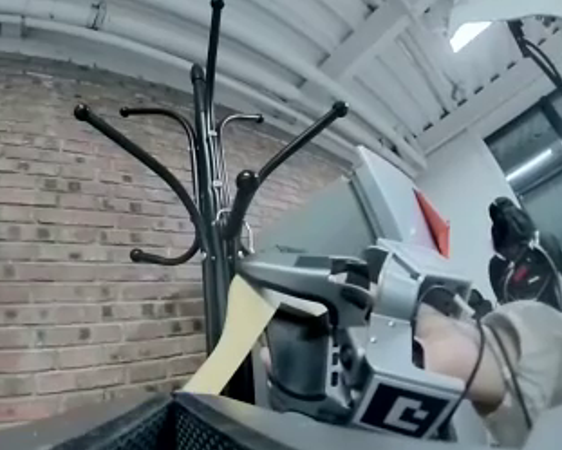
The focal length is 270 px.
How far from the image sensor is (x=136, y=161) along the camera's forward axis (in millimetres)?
933

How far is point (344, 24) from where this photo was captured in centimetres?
185.0

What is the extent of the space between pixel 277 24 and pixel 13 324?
2100 mm

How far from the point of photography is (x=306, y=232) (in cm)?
63.4

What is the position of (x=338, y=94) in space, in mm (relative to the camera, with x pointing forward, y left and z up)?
(1871, -419, 857)

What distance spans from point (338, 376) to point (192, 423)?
0.145 meters

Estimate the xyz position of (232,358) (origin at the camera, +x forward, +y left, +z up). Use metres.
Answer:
(0.180, 0.030, -0.095)

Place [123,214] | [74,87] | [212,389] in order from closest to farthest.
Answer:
[212,389]
[123,214]
[74,87]

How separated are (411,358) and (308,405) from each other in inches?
3.29

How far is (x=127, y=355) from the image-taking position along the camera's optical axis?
59.8 centimetres

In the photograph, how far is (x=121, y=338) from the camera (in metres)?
0.606

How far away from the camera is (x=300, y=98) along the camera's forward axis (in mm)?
1784

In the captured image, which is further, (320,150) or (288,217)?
(320,150)

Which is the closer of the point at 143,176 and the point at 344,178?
the point at 344,178

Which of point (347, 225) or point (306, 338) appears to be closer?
point (306, 338)

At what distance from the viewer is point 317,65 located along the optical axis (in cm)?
209.7

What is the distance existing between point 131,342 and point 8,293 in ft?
1.193

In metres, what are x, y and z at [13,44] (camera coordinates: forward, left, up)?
(0.753, 1.117, 0.931)

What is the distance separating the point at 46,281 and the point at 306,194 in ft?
4.900

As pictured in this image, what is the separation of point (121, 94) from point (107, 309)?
1000 millimetres

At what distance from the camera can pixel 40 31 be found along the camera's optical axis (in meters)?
0.843

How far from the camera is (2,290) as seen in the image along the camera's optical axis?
42.0 centimetres

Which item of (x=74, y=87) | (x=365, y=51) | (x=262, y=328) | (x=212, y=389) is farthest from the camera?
(x=365, y=51)
